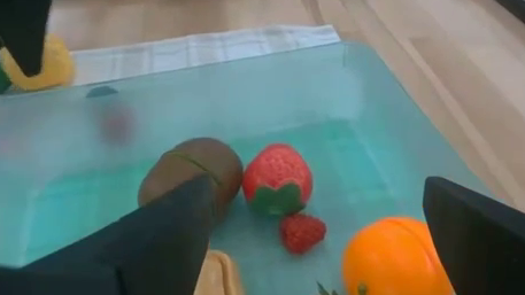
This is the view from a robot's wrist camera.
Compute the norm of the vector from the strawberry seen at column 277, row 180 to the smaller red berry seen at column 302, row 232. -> around 1.3 inches
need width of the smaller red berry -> around 1.1 inches
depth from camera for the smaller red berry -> around 8.6 inches
